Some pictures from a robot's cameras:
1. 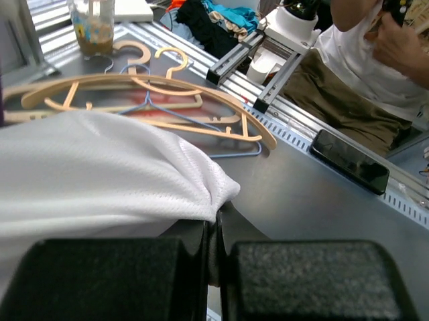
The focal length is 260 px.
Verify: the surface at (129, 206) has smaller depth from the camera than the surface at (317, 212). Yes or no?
Yes
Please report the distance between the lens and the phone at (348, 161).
It's about 20.4 inches away.
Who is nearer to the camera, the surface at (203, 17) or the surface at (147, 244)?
The surface at (147, 244), it seems.
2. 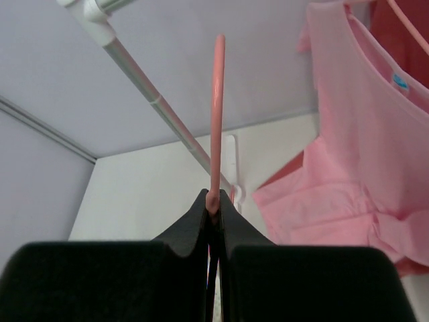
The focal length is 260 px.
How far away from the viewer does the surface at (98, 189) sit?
Looks like 37.2 inches.
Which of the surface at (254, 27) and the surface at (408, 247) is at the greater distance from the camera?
The farther one is the surface at (254, 27).
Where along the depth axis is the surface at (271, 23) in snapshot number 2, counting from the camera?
Estimated at 20.0 inches.
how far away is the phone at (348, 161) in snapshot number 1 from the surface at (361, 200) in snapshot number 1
Roughly 3.1 inches.
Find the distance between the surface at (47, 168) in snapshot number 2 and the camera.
The surface at (47, 168) in snapshot number 2 sits about 34.9 inches away.
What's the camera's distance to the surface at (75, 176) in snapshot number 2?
38.6 inches from the camera.
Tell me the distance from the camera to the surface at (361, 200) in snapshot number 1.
Its depth is about 19.1 inches.
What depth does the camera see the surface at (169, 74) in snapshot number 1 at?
I'd estimate 19.8 inches.
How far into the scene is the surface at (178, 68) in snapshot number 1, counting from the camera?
Depth: 20.7 inches.
